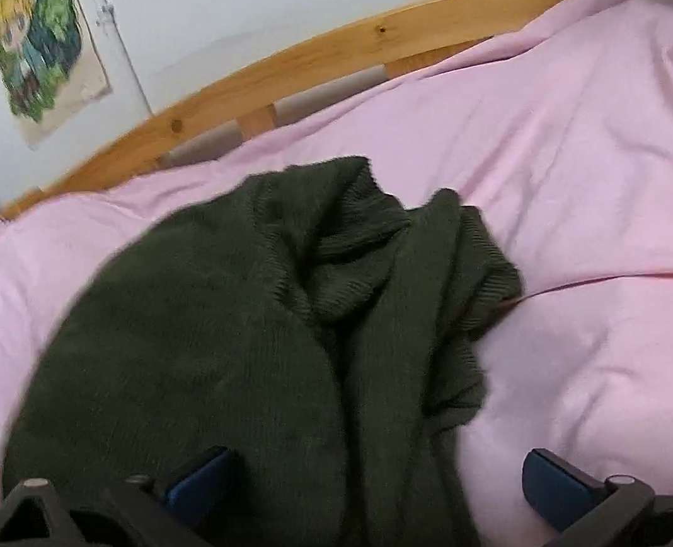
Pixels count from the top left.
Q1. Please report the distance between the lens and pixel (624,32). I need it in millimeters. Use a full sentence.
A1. Measured from the camera, pixel (624,32) is 254 millimetres away.

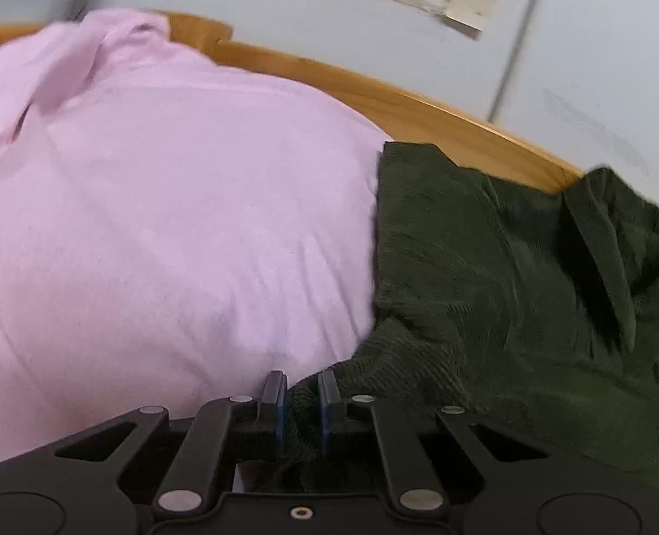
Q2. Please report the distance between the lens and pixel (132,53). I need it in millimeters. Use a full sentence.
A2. Measured from the camera, pixel (132,53) is 264 millimetres away.

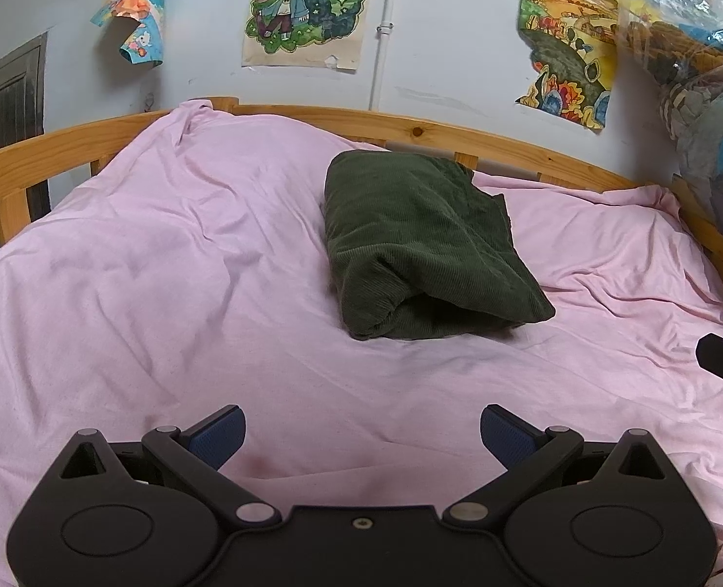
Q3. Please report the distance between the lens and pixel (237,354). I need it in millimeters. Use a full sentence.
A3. Measured from the camera, pixel (237,354) is 323 millimetres away.

